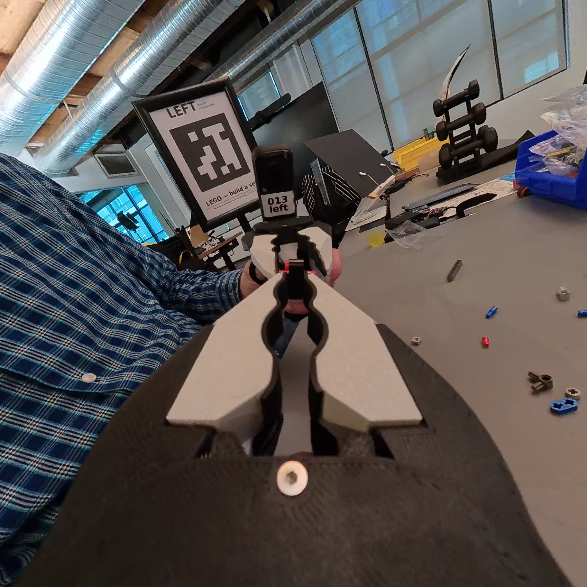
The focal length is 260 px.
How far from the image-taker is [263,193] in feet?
1.012

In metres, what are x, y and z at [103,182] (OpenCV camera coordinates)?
(-3.454, -2.012, 4.758)

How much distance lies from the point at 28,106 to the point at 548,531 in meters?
4.499

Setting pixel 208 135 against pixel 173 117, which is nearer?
pixel 173 117

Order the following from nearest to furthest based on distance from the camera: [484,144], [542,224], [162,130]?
[542,224], [162,130], [484,144]

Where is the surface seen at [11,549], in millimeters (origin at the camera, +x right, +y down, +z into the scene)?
(-200, 182, 181)

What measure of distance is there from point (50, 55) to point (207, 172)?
3.232 m

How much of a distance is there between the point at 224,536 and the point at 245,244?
0.238 m

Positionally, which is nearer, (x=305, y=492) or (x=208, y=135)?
(x=305, y=492)

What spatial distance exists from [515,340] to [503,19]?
556.0cm

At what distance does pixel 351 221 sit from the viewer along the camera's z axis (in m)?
1.100

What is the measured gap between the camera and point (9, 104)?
2723 mm

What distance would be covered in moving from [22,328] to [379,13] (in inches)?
219.82

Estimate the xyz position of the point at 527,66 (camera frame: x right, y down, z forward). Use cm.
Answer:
(322.8, -313.9, 363.4)

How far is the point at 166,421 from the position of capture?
63 millimetres

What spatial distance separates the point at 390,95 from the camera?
4.161 m

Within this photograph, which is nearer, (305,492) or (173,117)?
(305,492)

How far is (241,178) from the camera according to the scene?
727 mm

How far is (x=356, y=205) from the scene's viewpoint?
2.520 meters

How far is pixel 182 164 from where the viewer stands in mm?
656

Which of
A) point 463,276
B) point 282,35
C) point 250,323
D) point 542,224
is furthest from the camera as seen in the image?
point 282,35

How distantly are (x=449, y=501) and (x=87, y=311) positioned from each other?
0.339m

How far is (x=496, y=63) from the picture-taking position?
12.142ft
